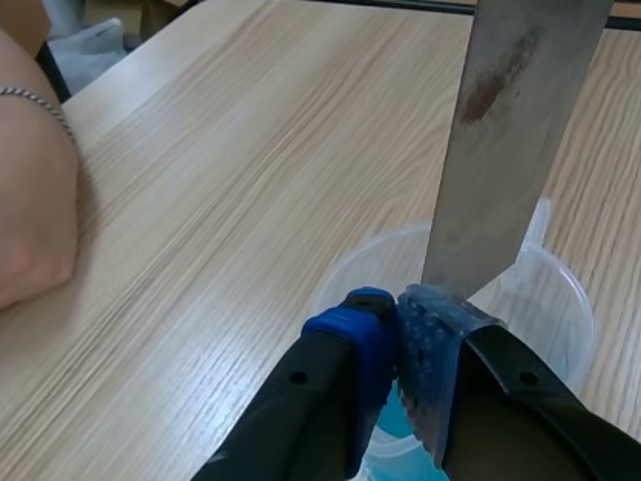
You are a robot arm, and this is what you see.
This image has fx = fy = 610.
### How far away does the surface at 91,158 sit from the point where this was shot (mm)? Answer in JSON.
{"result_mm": 463}

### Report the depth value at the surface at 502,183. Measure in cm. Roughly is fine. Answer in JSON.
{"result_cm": 12}

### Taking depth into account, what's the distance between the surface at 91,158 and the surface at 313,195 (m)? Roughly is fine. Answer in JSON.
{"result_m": 0.18}

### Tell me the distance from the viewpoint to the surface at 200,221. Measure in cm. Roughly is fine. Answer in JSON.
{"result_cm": 39}

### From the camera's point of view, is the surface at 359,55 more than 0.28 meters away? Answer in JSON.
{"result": true}

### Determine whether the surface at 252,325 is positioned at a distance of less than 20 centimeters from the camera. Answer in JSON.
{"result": false}

